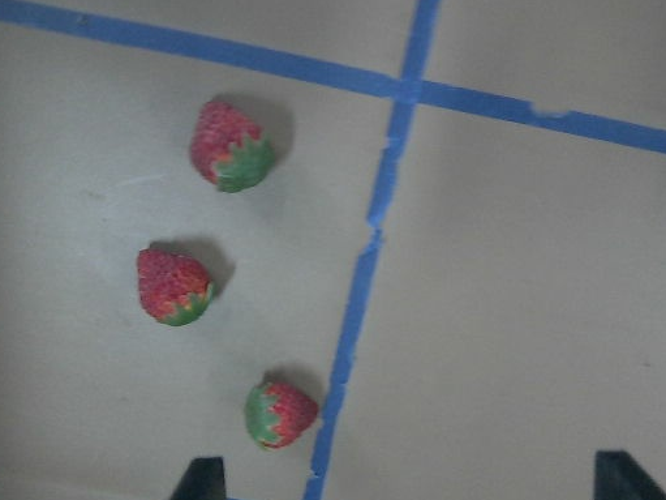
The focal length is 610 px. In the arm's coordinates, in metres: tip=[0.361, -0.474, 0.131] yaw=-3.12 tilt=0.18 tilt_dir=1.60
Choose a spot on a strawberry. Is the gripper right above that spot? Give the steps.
Strawberry: at (232, 153)
Going straight down, the gripper lands at: (386, 292)
Error right in the image ≈ -0.060 m
Error up in the image ≈ 0.072 m
Image right, in the arm's axes = (cos(yaw), sin(yaw)) = (cos(-3.12), sin(-3.12)) = (-1.000, -0.022)
Image up, in the arm's axes = (-sin(yaw), cos(yaw)) = (0.022, -1.000)
Move = error right × image right + error up × image up = -0.060 × (-1.000, -0.022) + 0.072 × (0.022, -1.000) = (0.062, -0.071) m
Goal = tip + move = (0.361, -0.474) + (0.062, -0.071) = (0.423, -0.545) m
Distance to move = √(0.062² + (-0.071)²) = 0.094 m
Lined up (within 0.02 m)? 0.094 ≥ 0.02, so no
